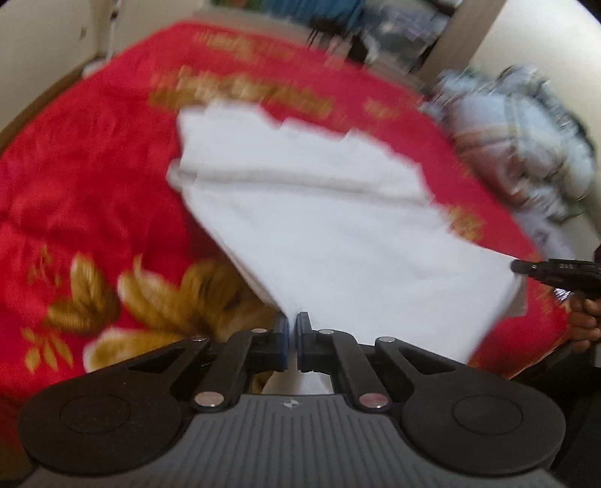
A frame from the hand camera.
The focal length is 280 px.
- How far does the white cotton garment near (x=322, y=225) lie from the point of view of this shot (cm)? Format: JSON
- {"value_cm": 33.8}
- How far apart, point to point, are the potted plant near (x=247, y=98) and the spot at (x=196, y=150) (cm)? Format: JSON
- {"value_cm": null}
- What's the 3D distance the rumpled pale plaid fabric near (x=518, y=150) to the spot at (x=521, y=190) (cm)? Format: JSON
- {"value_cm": 16.8}
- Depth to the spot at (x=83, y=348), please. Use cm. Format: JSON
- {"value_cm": 17.4}
